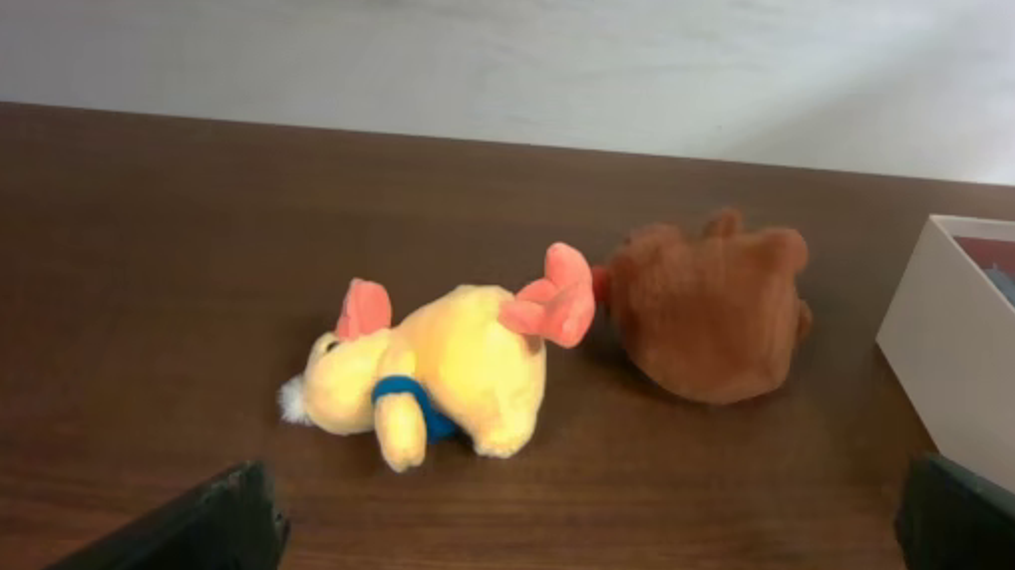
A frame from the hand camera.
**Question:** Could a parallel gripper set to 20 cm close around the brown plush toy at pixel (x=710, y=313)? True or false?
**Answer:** true

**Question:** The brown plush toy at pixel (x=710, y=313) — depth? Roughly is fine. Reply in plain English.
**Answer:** Relative to the camera, the brown plush toy at pixel (x=710, y=313) sits at a depth of 0.33 m.

